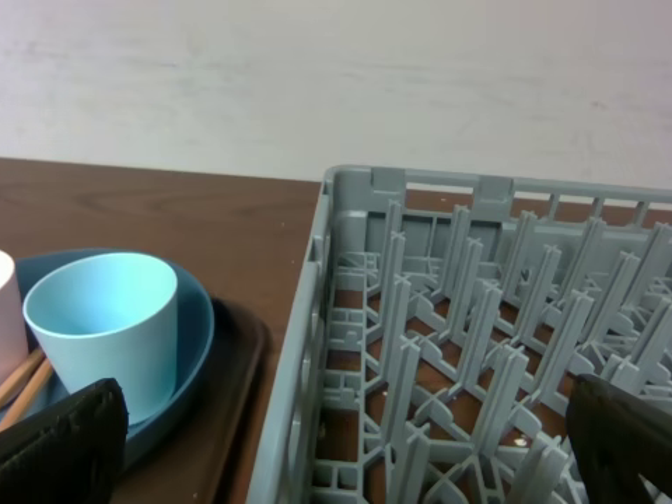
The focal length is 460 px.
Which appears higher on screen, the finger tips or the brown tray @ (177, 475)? the finger tips
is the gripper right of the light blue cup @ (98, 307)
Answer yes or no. yes
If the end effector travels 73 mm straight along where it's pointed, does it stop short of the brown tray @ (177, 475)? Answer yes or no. yes
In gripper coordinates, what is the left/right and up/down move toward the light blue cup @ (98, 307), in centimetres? left 14.7 cm and down 7.6 cm
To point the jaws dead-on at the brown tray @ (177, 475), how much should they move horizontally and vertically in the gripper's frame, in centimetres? left 8.7 cm and down 14.3 cm
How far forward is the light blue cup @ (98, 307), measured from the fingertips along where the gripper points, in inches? 6.5 in
